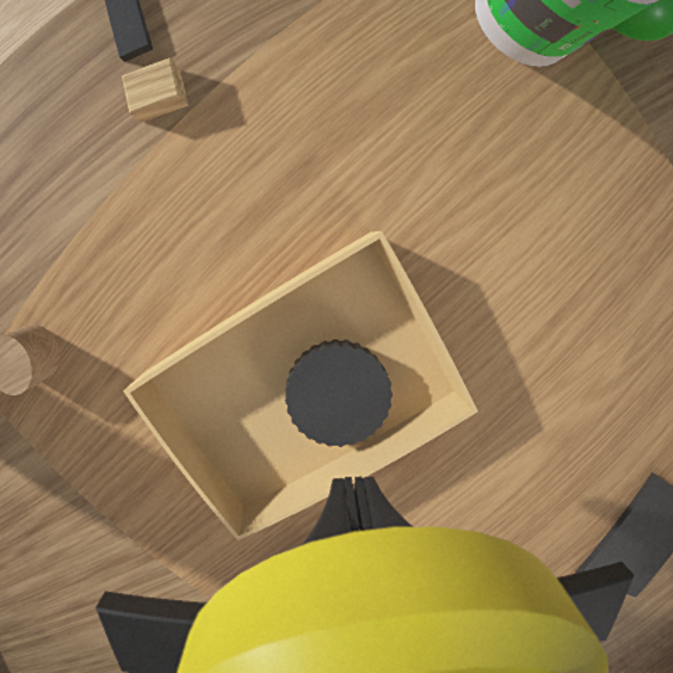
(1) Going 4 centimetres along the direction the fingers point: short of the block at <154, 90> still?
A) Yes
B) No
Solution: A
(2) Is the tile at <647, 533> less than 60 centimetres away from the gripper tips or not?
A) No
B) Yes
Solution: B
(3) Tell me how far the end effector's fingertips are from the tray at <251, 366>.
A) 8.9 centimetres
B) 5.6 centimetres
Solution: A
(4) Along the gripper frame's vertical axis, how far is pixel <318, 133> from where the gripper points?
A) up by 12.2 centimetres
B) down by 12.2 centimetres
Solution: A
